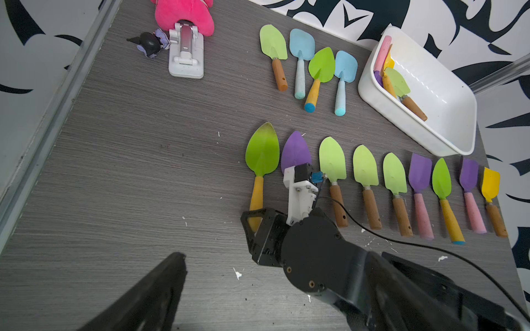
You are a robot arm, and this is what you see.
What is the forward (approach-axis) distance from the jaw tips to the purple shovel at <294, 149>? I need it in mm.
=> 304mm
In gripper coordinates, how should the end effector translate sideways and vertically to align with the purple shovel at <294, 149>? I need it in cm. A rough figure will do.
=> right: 5cm and down: 7cm
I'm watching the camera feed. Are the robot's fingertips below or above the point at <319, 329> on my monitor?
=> above
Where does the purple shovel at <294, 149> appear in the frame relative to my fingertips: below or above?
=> above
